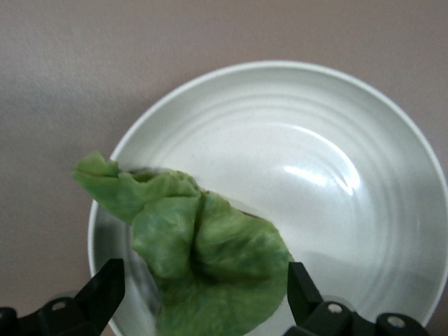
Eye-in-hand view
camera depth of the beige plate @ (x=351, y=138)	159mm
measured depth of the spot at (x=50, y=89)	162mm
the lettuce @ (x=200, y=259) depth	155mm
